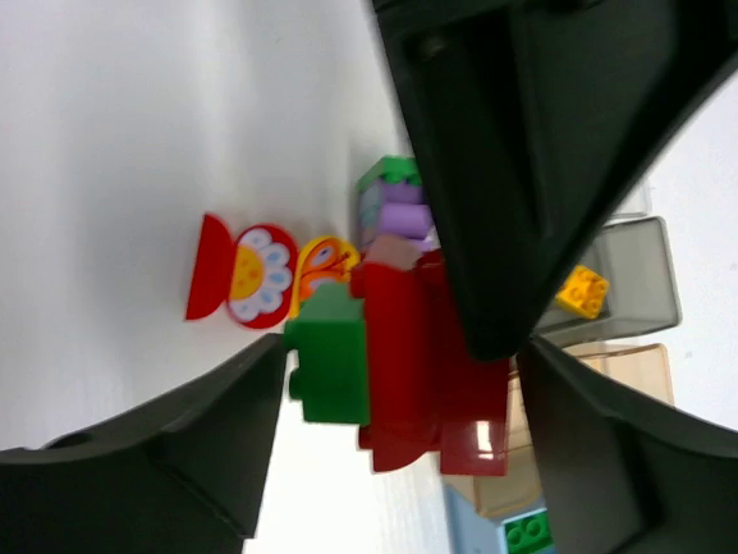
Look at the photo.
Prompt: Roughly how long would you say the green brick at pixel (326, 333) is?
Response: 1.6 inches

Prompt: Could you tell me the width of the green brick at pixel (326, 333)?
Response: 0.7 inches

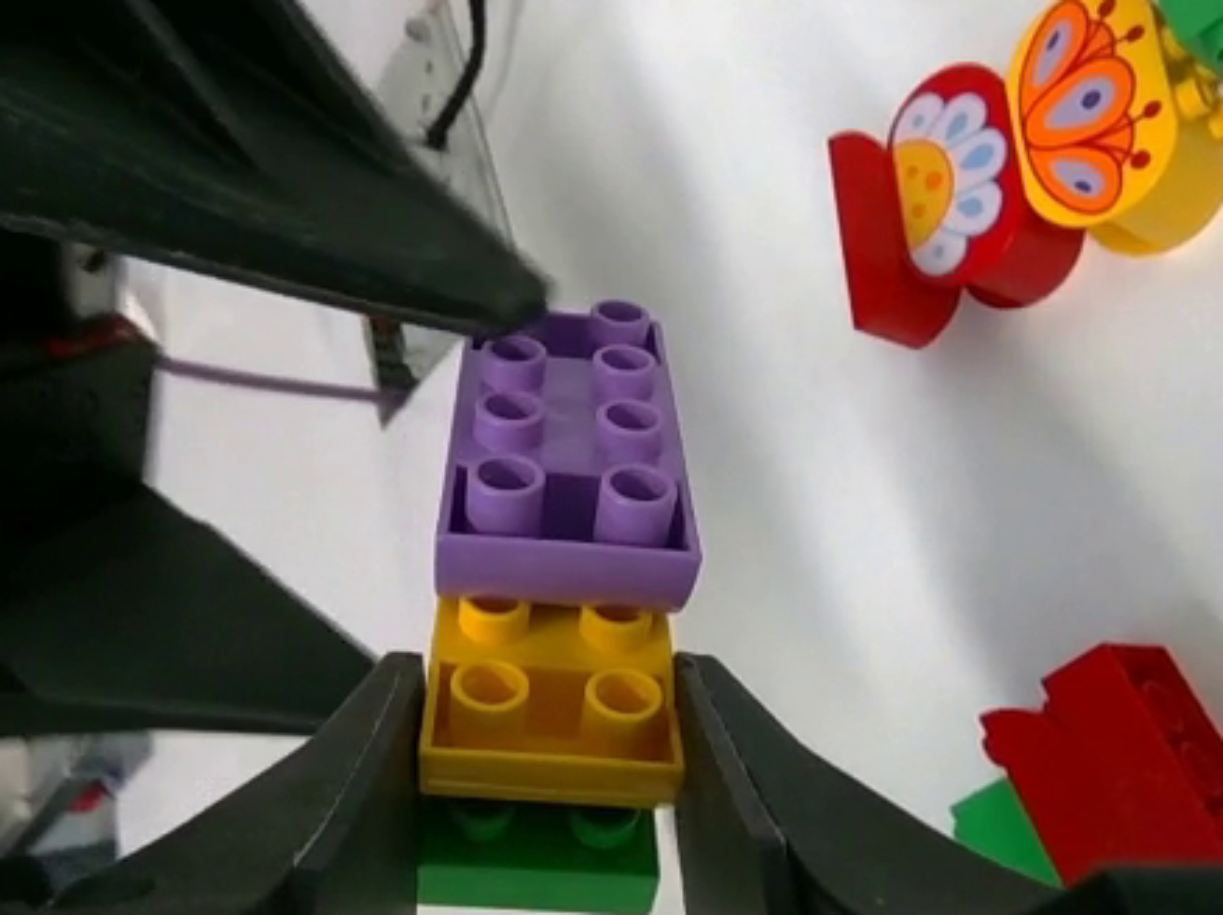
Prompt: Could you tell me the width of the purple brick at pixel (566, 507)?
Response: 1.2 inches

